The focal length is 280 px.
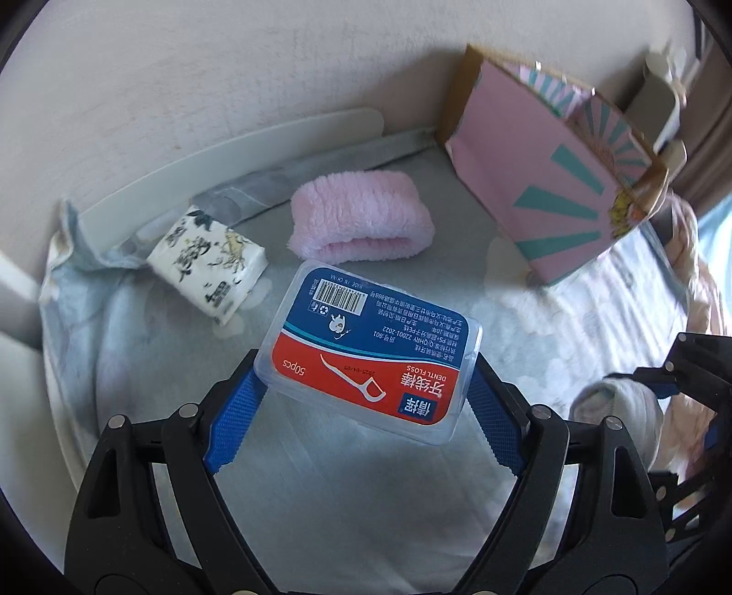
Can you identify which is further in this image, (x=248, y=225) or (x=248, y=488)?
(x=248, y=225)

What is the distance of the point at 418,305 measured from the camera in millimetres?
101

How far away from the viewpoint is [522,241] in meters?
0.20

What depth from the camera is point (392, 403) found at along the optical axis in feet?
0.29

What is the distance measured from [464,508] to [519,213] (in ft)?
0.70

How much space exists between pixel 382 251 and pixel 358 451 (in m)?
0.12

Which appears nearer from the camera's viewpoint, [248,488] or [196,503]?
[196,503]

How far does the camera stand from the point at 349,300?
99 mm

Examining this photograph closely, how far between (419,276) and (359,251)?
4.4 centimetres

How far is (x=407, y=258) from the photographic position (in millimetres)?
186

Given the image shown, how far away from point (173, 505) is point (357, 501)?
10.3 centimetres

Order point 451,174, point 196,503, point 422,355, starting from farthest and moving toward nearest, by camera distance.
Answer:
point 451,174 → point 422,355 → point 196,503

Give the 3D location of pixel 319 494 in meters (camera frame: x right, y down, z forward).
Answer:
(-0.022, 0.095, 0.117)

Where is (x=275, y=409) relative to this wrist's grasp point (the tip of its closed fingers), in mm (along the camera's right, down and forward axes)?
(-45, 19, 1)

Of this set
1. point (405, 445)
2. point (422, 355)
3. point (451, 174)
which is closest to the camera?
point (422, 355)

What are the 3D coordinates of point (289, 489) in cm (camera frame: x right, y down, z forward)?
(-3.7, 9.2, 11.5)

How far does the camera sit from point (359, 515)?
11.5 centimetres

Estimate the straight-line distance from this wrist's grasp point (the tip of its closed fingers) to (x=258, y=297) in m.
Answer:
0.08

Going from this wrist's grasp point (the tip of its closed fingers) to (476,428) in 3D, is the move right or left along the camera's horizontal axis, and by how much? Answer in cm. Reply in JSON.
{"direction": "right", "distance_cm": 6.7}

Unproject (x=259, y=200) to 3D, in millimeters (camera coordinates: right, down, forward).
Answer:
(-73, -73, 178)

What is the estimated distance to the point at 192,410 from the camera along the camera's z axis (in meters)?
0.07

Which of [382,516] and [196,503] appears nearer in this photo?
[196,503]

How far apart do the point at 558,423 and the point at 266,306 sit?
0.15m

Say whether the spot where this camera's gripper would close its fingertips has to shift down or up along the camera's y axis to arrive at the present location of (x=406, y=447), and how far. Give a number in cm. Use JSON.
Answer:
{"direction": "down", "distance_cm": 4.2}

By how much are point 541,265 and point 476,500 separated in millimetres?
182

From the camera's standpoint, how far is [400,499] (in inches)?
4.82

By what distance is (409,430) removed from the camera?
0.281ft
